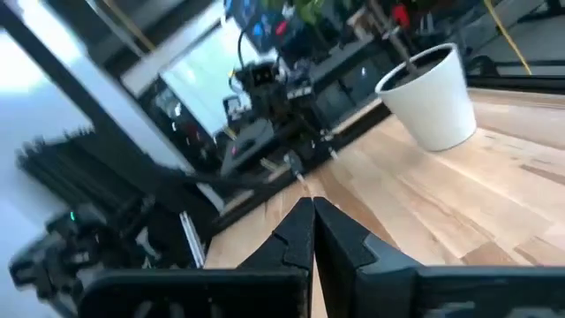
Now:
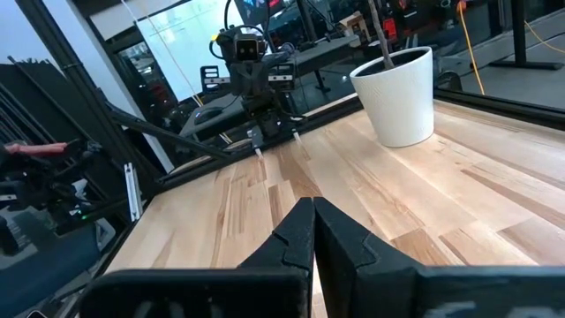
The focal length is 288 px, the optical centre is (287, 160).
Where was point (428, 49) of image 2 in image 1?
[452, 47]
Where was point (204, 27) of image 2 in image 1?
[219, 61]
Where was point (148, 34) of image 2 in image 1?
[171, 81]
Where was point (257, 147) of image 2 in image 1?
[298, 173]
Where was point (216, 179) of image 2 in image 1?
[266, 213]
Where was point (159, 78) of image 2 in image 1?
[188, 118]
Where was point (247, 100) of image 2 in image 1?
[278, 130]
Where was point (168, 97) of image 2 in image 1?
[200, 133]
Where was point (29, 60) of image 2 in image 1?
[80, 133]
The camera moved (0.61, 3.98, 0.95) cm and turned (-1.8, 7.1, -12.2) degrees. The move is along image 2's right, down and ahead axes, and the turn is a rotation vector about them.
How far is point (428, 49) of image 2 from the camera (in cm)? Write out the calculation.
Same point in image 1: (452, 47)
Lens distortion: small
With the camera's turn undone = (452, 47) rotated by (1.8, -7.1, 12.2) degrees = (429, 76)
Disparity in y = 76 - 49 = 27 px
Pixels from centre = 76 - 160 = -84 px
Depth = (focal length * move down - pixels from centre * move ahead) / disparity = (288 * 3.98 - (-84) * 0.95) / 27 = (1146.24 - (-79.8)) / 27 = 1226.04 / 27 = 45.4 cm
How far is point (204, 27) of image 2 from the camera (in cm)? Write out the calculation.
Same point in image 1: (219, 61)
Lens distortion: small
With the camera's turn undone = (219, 61) rotated by (1.8, -7.1, 12.2) degrees = (204, 31)
Disparity in y = 31 - 27 = 4 px, too small to triangulate
Depth: about 321.5 cm
